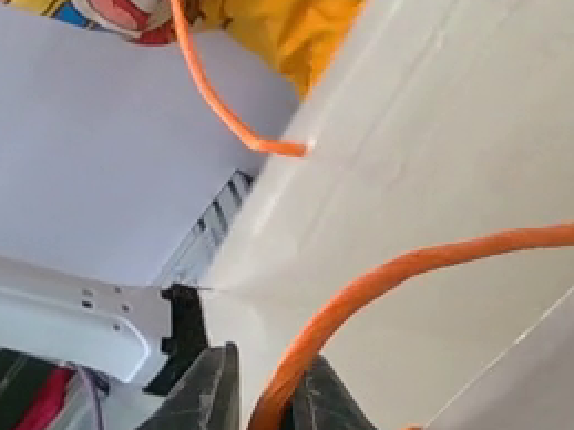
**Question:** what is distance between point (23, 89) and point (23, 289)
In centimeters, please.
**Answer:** 32.5

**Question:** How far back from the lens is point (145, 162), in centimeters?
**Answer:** 94.9

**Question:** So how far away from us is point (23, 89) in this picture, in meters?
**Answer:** 0.860

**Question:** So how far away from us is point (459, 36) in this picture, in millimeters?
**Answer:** 308

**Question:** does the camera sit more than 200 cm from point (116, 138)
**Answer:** No

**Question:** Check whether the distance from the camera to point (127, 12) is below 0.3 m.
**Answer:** No

